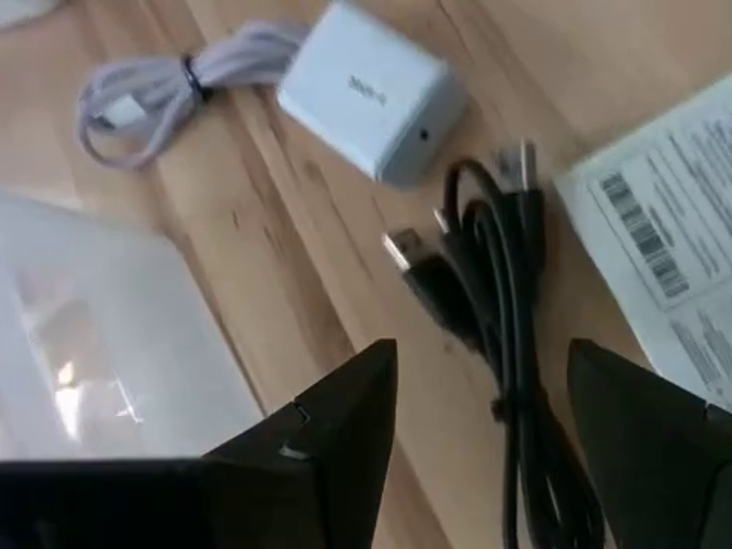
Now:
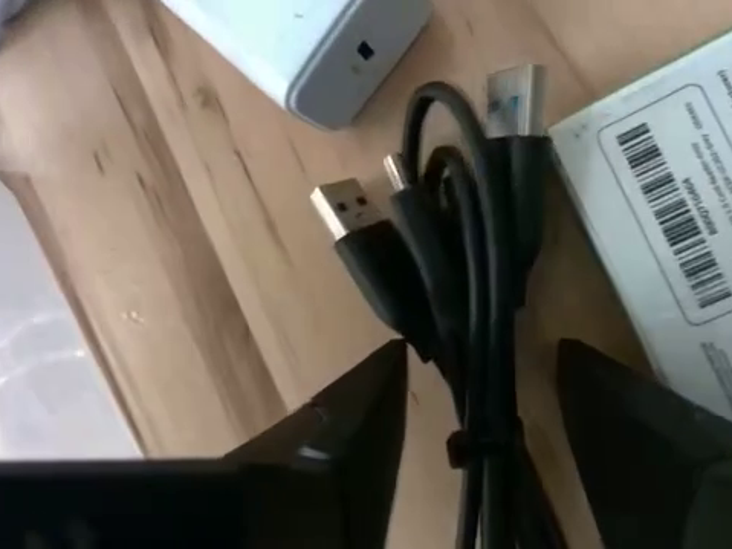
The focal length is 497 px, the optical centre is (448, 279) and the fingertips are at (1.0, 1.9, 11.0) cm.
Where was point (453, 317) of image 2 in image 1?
[488, 315]
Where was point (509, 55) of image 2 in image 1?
[524, 128]
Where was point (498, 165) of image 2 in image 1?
[510, 212]
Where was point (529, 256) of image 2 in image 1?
[544, 267]
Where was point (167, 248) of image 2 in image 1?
[286, 278]
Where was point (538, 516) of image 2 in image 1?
[562, 455]
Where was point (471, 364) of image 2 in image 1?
[504, 350]
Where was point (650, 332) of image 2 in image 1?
[635, 318]
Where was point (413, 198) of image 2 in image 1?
[455, 237]
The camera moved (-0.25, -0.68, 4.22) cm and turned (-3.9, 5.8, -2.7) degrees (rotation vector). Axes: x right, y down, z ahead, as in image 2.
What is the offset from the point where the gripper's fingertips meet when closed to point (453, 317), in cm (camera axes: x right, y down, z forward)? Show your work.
Same point in image 1: (488, 315)
Lens distortion: small
Without the rotation = (488, 315) rotated by (3.9, -5.8, 2.7) degrees = (437, 282)
Disparity in y = 282 - 317 = -35 px
Pixels from centre = 282 - 279 = 3 px
Depth = (focal length * move down - pixels from centre * move ahead) / disparity = (497 * (-0.68) - 3 * 4.22) / (-35) = (-337.96 - 12.66) / (-35) = -350.62 / (-35) = 10.0 cm
Right of the camera = (x - centre x) * depth / focal length = (453 - 448) * 10.0 / 497 = 0.1 cm
Down from the camera = (y - centre y) * depth / focal length = (317 - 279) * 10.0 / 497 = 0.8 cm
From the fingertips = (right, down, depth) - fingertips = (0.1, 0.8, 10.0) - (1.0, 1.9, 11.0) = (-0.9, -1.1, -1.0) cm
Between the fingers? maybe
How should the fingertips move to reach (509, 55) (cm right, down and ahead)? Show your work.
Same point in image 1: (524, 128)
Lens distortion: small
Without the rotation = (524, 128) rotated by (3.9, -5.8, 2.7) degrees = (482, 95)
Disparity in y = 95 - 55 = 40 px
Pixels from centre = 95 - 279 = -184 px
Depth = (focal length * move down - pixels from centre * move ahead) / disparity = (497 * (-0.68) - (-184) * 4.22) / 40 = (-337.96 - (-776.48)) / 40 = 438.52 / 40 = 11.0 cm
Right of the camera = (x - centre x) * depth / focal length = (509 - 448) * 11.0 / 497 = 1.4 cm
Down from the camera = (y - centre y) * depth / focal length = (55 - 279) * 11.0 / 497 = -5.0 cm
From the fingertips = (right, down, depth) - fingertips = (1.4, -5.0, 11.0) - (1.0, 1.9, 11.0) = (0.4, -6.9, 0.0) cm
Between the fingers? no
